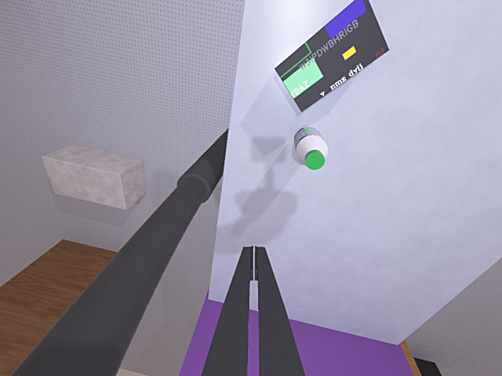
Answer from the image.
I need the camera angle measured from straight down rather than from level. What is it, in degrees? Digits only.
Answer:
30
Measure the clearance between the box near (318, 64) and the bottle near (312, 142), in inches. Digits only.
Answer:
1.5
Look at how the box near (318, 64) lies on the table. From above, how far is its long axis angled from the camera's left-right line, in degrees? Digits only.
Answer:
38
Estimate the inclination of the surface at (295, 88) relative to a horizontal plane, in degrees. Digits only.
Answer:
0
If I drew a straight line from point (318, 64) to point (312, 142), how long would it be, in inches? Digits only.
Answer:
4.8
